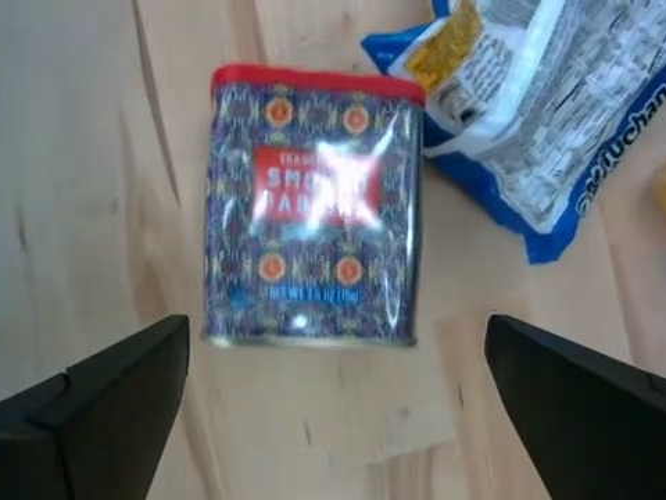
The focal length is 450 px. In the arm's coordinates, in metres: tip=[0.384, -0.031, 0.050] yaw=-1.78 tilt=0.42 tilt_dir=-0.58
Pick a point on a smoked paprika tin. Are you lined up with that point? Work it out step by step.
Smoked paprika tin: pixel (314, 227)
Spot straight below the gripper: (326, 324)
Offset right in the image ≈ -0.004 m
Offset up in the image ≈ 0.028 m
Image right, in the arm's axes = (cos(yaw), sin(yaw)) = (cos(-1.78), sin(-1.78)) = (-0.208, -0.978)
Image up, in the arm's axes = (-sin(yaw), cos(yaw)) = (0.978, -0.208)
Move = offset right × image right + offset up × image up = -0.004 × (-0.208, -0.978) + 0.028 × (0.978, -0.208) = (0.028, -0.002) m
Goal = tip + move = (0.384, -0.031) + (0.028, -0.002) = (0.412, -0.033) m
Length of the move = √(0.028² + (-0.002)²) = 0.028 m
Lined up (within 0.02 m)? 0.028 ≥ 0.02, so no
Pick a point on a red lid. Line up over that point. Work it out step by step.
Red lid: pixel (246, 74)
Spot straight below the gripper: (326, 324)
Offset right in the image ≈ -0.023 m
Offset up in the image ≈ 0.070 m
Image right, in the arm's axes = (cos(yaw), sin(yaw)) = (cos(-1.78), sin(-1.78)) = (-0.208, -0.978)
Image up, in the arm's axes = (-sin(yaw), cos(yaw)) = (0.978, -0.208)
Move = offset right × image right + offset up × image up = -0.023 × (-0.208, -0.978) + 0.070 × (0.978, -0.208) = (0.073, 0.008) m
Goal = tip + move = (0.384, -0.031) + (0.073, 0.008) = (0.457, -0.023) m
Length of the move = √(0.073² + 0.008²) = 0.073 m
Already lined up (within 0.02 m)? 0.073 ≥ 0.02, so no
